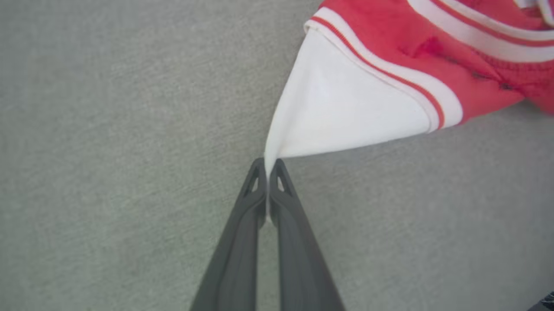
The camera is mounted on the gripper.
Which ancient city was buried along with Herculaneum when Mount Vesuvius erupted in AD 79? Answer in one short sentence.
Pompeii was buried in that eruption.

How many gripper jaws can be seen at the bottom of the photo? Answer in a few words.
Two jaws

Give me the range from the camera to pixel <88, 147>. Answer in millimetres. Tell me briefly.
About 135 millimeters.

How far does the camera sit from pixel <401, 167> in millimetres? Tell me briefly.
142 millimeters.

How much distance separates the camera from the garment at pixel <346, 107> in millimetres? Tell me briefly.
About 124 millimeters.

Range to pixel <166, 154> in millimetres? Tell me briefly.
It's 135 millimeters away.

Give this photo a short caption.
Gripper pinching a striped garment's corner

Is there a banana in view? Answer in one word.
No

